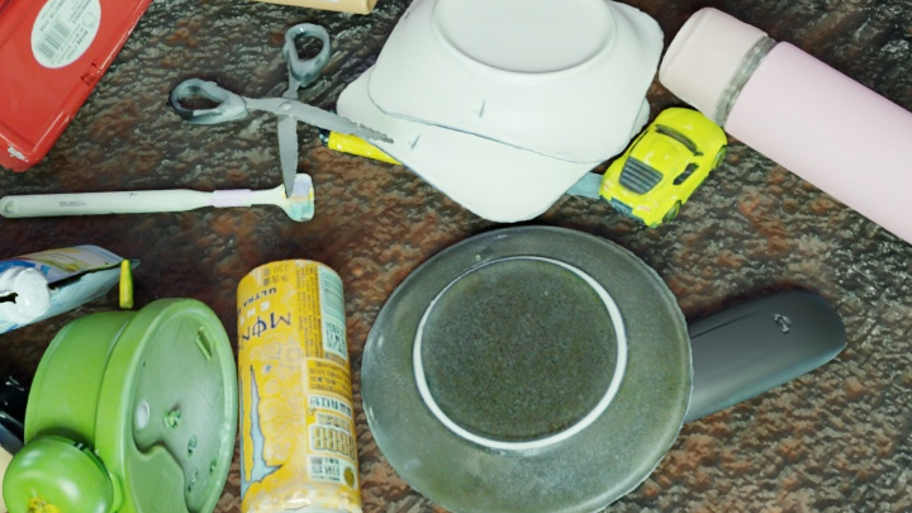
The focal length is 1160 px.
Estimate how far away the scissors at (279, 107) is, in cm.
72.0
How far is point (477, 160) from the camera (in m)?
0.711
